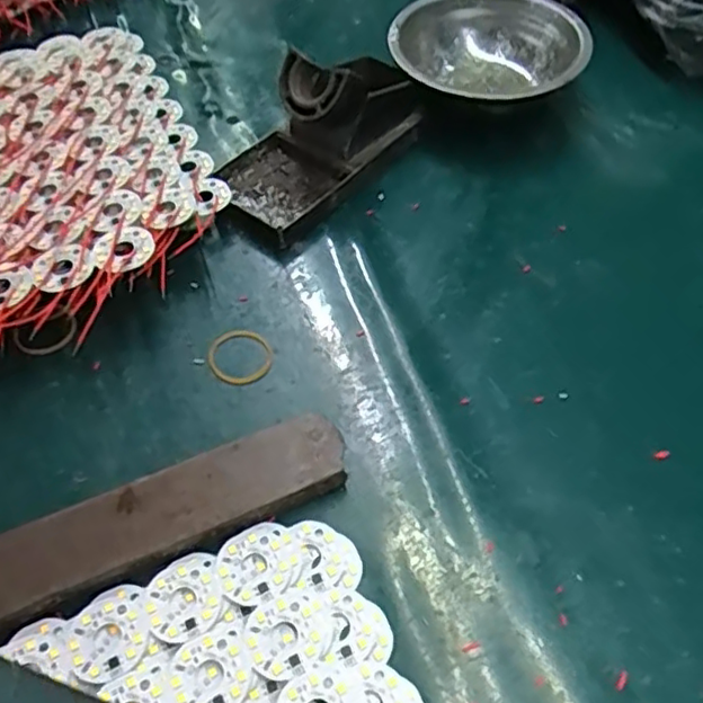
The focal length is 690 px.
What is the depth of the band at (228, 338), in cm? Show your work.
Edges: (206, 357), (273, 357)
Physical span ≈ 3.5 cm
Span in the image = 273 − 206 = 67 px
Distance from the camera = focal length × physical span ÷ span in the image = 690 × 3.5 ÷ 67 = 36.0 cm
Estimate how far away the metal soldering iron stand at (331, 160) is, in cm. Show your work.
Edges: (235, 212), (396, 67)
Physical span ≈ 13.2 cm
Span in the image = √((396 − 235)² + (212 − 67)²) = 217 px
Distance from the camera = focal length × physical span ÷ span in the image = 690 × 13.2 ÷ 217 = 42.0 cm
